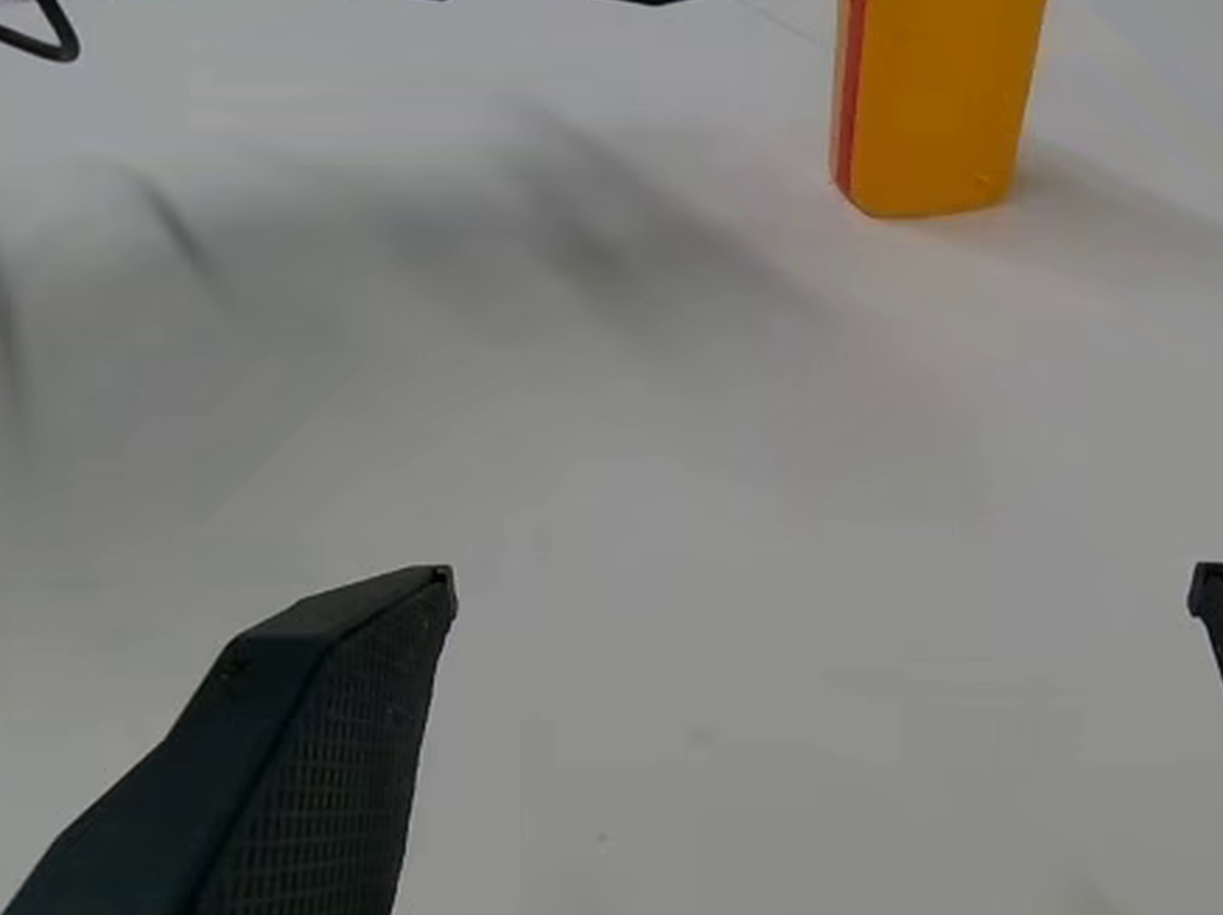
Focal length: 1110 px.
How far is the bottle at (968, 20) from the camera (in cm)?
33.7
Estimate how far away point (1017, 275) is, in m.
0.324
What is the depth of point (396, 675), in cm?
8.8
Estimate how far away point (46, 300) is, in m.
0.317
